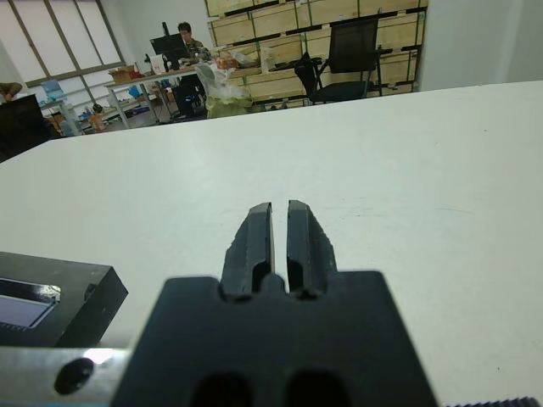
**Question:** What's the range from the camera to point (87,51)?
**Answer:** approx. 4.09 m

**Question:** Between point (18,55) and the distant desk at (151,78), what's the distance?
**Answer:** approx. 2.20 m

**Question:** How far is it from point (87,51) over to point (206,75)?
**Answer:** approx. 3.40 m

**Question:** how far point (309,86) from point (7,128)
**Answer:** approx. 2.22 m

